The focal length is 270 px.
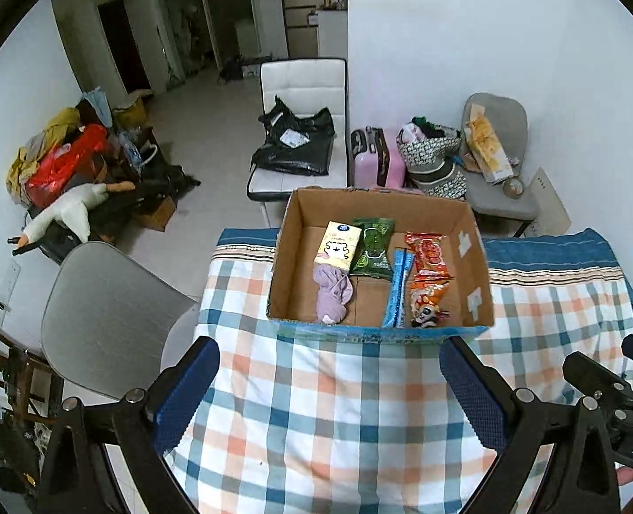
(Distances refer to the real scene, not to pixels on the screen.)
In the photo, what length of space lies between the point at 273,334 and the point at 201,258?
3.908 ft

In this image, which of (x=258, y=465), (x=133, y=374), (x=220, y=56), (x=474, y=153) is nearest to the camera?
(x=258, y=465)

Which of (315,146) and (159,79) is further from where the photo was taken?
(159,79)

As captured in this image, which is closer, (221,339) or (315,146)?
(221,339)

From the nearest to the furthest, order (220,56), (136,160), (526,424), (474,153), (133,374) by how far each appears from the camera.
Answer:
(526,424)
(133,374)
(474,153)
(136,160)
(220,56)

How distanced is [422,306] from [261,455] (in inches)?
14.09

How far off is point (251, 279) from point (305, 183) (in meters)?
0.690

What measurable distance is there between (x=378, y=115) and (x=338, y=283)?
1.079 metres

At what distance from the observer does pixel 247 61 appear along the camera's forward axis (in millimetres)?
2950

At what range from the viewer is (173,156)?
6.919 feet

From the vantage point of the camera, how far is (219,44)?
10.009 feet

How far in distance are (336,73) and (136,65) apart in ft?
13.650

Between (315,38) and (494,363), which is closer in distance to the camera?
(494,363)

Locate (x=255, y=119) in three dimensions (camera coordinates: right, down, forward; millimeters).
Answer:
(-597, -1313, 2311)

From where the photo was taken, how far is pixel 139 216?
1.577 m

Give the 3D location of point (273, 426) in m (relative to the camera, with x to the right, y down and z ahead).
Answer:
(-0.070, 0.265, 0.362)

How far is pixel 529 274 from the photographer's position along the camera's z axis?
1.548 ft

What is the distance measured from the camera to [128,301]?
0.623 metres

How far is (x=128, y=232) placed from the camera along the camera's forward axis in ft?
5.395

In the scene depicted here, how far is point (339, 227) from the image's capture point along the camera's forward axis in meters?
0.509

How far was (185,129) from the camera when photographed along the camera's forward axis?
236.1 centimetres

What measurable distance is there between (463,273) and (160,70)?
4.799 metres

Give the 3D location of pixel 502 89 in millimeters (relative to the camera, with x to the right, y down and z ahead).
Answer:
(879, -811, 880)
